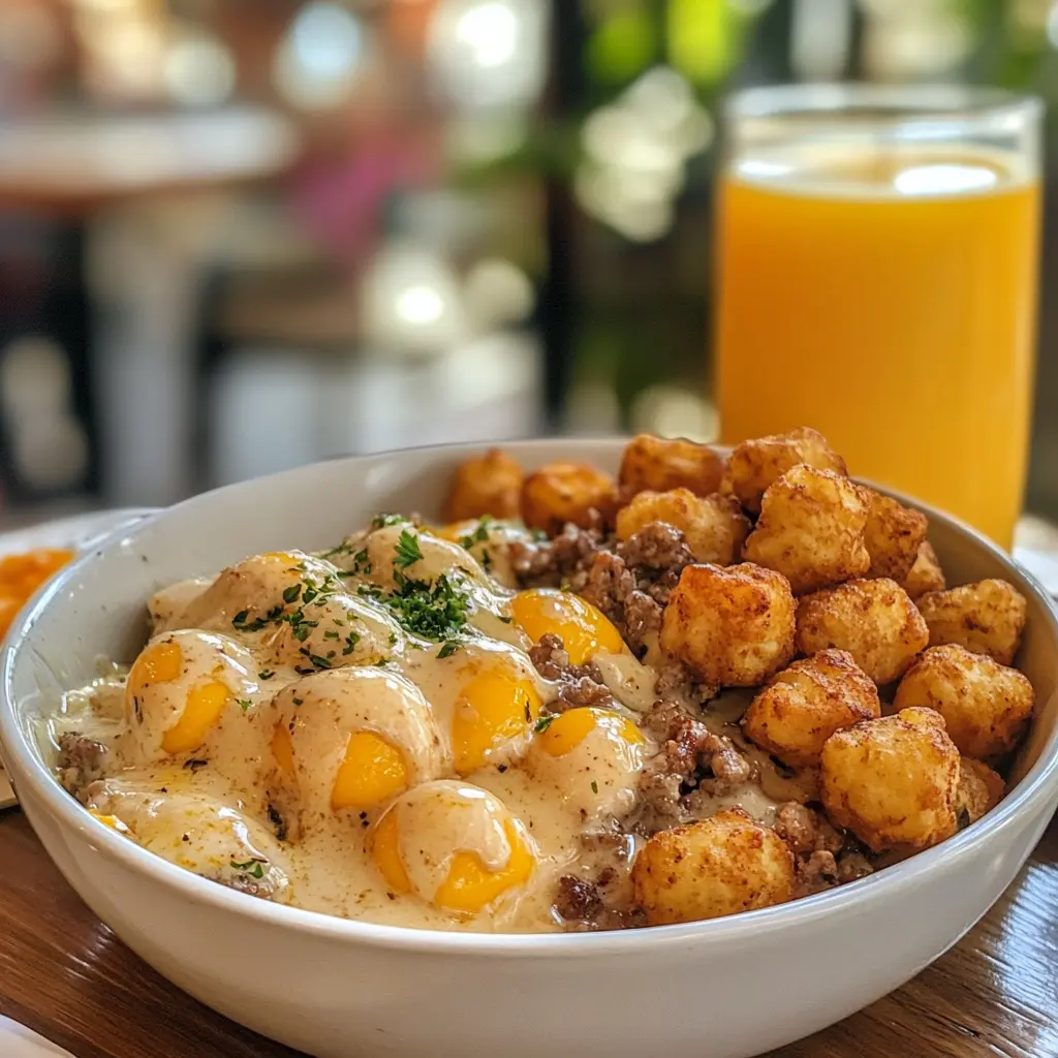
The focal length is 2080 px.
Taking the glass rim seen at (885,100) and the runny yellow yolk seen at (463,869) at their real sizes, the bigger is the glass rim.
The physical width of the glass of orange juice seen at (884,284) comes out to 8.5 cm.
From the lens, the glass of orange juice seen at (884,284) is about 52.9 cm away.
In the real world, the longest dimension of the crispy potato tot seen at (712,870) is about 2.7 cm.
distance from the glass of orange juice seen at (884,284) to the crispy potato tot seen at (712,870) is roughly 22.5 cm
The estimated depth of the crispy potato tot seen at (712,870) from the camera is 34.8 cm.
The real-world distance between the glass rim seen at (885,100) and the runny yellow yolk seen at (463,869) is approximately 29.2 cm.
